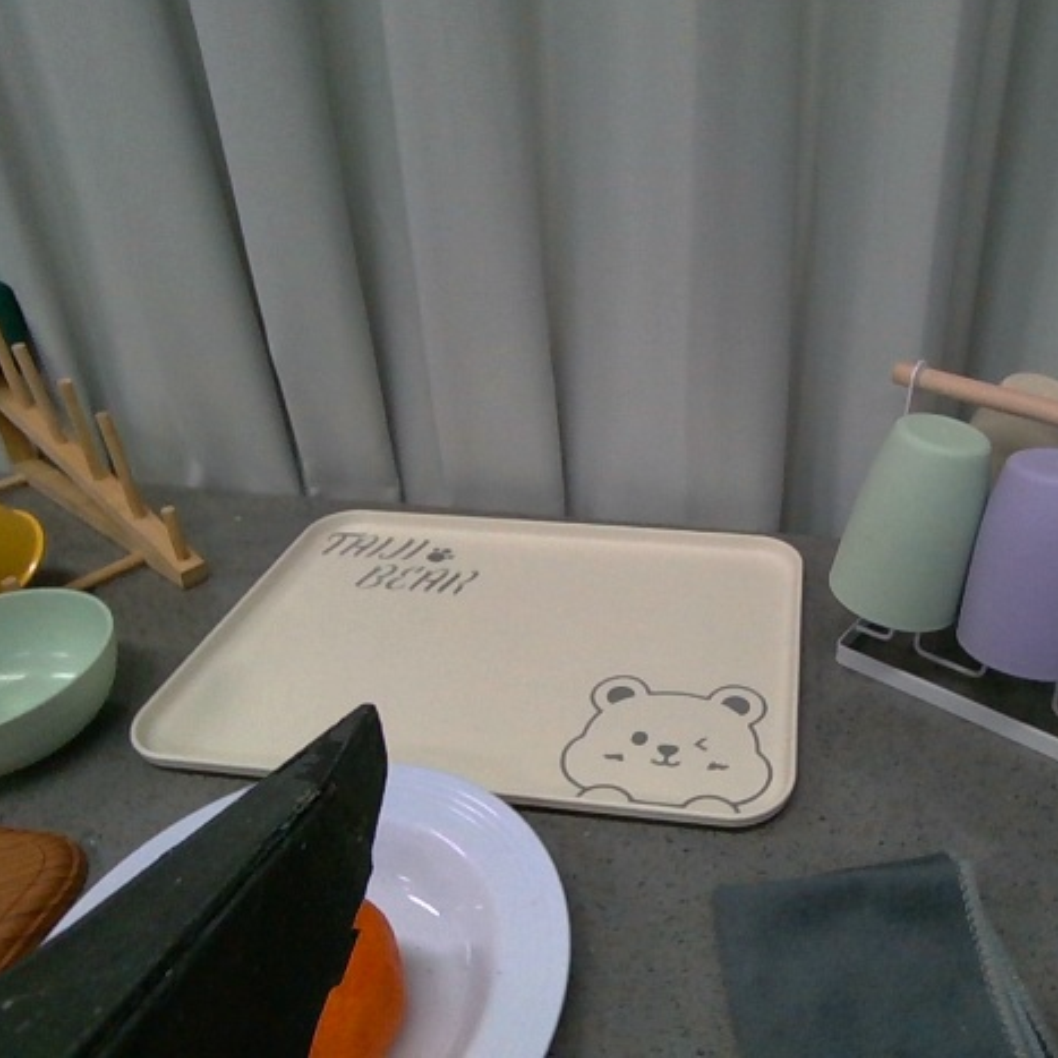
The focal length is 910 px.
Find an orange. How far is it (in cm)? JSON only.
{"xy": [361, 1018], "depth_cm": 32.8}
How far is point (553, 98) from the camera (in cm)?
58.8
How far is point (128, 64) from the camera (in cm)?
59.9
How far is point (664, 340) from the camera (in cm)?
64.7
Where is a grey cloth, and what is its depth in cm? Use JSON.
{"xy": [880, 957], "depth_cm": 38.8}
